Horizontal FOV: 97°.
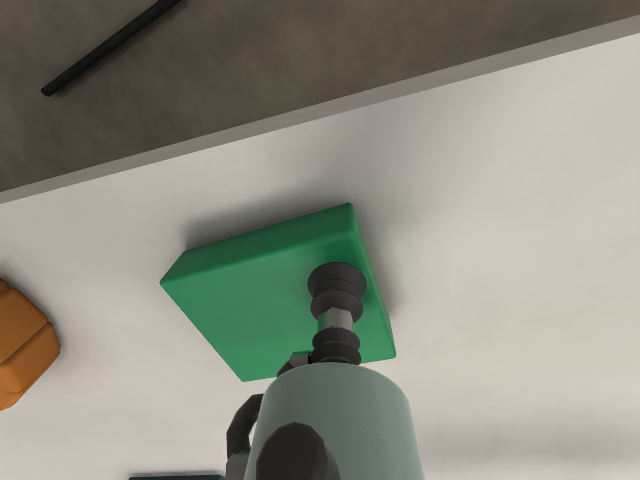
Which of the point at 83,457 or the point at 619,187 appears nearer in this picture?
the point at 619,187

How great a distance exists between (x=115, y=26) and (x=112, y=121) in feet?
0.846

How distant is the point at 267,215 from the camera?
13.2 centimetres

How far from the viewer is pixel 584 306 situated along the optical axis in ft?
0.493

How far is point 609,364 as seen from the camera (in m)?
0.174

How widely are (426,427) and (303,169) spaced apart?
0.232 meters

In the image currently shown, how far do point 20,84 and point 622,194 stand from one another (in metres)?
1.315

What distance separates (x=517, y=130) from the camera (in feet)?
0.348

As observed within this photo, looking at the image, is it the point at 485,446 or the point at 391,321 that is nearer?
the point at 391,321

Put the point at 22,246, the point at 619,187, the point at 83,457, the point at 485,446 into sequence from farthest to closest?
1. the point at 83,457
2. the point at 485,446
3. the point at 22,246
4. the point at 619,187

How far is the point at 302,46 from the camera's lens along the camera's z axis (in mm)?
743

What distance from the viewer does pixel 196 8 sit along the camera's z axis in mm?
714

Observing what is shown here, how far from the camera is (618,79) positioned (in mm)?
96

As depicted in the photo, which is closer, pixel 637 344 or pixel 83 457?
pixel 637 344

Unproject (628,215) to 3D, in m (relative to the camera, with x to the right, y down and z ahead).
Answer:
(0.133, -0.011, 0.122)

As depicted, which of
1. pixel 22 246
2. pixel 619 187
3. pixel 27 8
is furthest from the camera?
pixel 27 8

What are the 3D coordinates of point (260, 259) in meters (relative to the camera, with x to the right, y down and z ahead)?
(-0.024, 0.008, 0.114)

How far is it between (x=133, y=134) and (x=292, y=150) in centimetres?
101.5

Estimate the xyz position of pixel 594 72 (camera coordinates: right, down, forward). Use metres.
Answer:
(0.092, -0.056, 0.095)

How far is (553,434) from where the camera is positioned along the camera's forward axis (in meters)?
0.223

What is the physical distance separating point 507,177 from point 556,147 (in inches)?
0.73

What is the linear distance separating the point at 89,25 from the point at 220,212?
1000mm

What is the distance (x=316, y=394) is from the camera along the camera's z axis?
0.200ft
